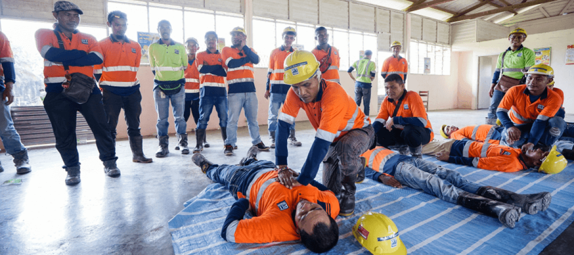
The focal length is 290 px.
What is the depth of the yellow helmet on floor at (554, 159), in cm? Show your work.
Endpoints: (556, 146), (538, 171)
Actual size ≈ 30.9 cm
Apparent size = sqrt((556 - 538)^2 + (171 - 146)^2) = 31 px
Depth = focal length * actual size / apparent size = 290 * 30.9 / 31 = 289.1 cm
